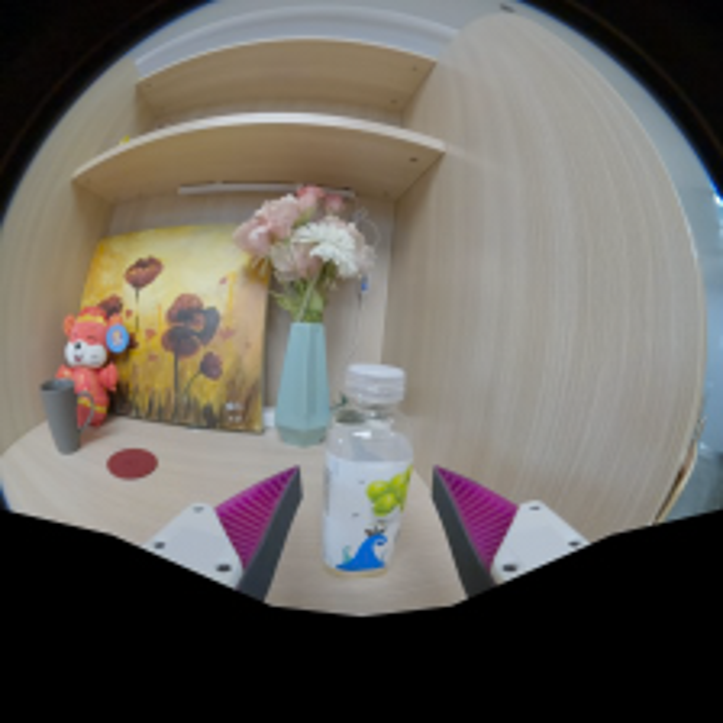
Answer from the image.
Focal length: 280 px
> Sanity check: how long is the teal vase at (301, 405) really?
7.6 inches.
> Hey, how wide's the teal vase at (301, 405)?
2.8 inches.
> camera to the red coaster at (146, 466) distance pls
11.2 inches.
> distance from camera to the teal vase at (301, 405)?
16.9 inches.
